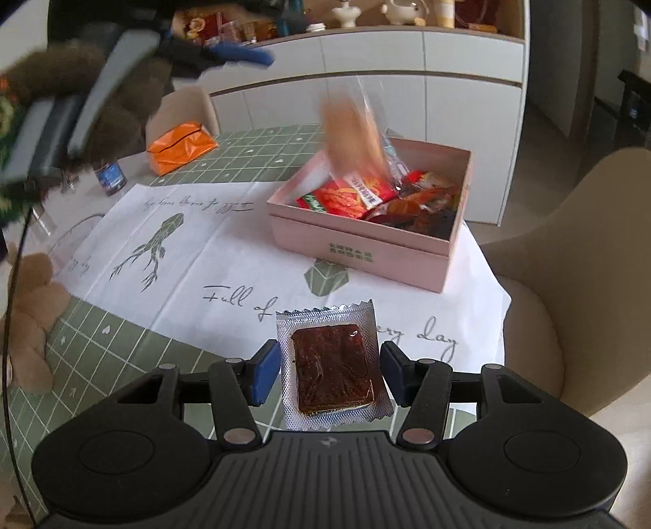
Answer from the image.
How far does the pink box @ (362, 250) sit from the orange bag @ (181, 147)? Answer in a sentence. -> The orange bag @ (181, 147) and the pink box @ (362, 250) are 0.546 m apart.
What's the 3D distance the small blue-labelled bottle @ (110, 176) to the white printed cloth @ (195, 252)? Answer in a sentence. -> The distance separating the small blue-labelled bottle @ (110, 176) and the white printed cloth @ (195, 252) is roughly 0.465 m.
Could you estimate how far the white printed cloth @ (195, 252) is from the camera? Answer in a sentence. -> From the viewpoint of this photo, the white printed cloth @ (195, 252) is 0.384 m away.
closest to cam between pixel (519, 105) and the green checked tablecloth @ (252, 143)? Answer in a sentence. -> When pixel (519, 105) and the green checked tablecloth @ (252, 143) are compared by distance to the camera, the closer is the green checked tablecloth @ (252, 143).
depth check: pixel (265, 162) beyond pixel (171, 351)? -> Yep
